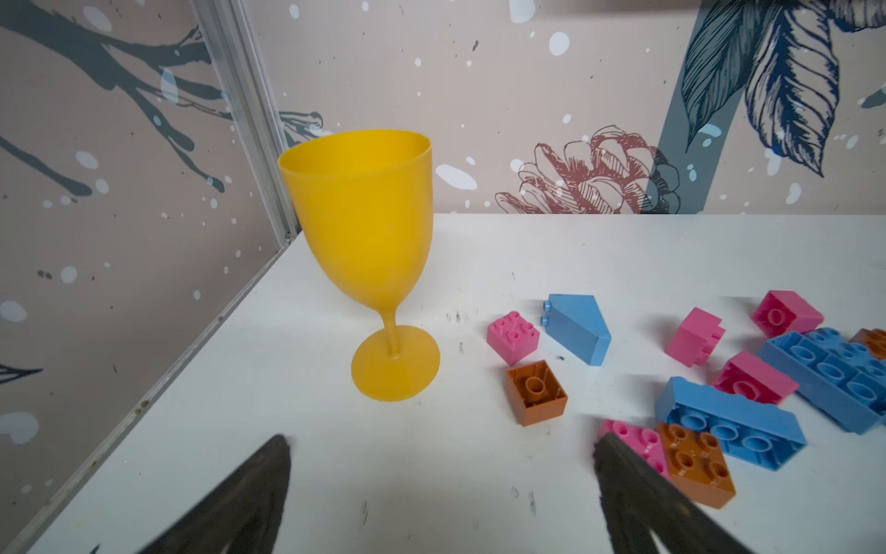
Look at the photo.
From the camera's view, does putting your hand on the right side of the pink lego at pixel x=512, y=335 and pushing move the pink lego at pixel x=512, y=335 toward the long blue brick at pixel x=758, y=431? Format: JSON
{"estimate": "no"}
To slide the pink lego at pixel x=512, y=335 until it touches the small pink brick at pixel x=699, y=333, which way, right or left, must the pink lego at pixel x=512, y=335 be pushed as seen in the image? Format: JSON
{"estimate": "right"}
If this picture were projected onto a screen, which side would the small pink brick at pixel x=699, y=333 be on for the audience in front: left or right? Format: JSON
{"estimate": "right"}
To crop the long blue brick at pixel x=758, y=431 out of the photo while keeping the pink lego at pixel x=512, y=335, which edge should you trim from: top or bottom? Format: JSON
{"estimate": "bottom"}
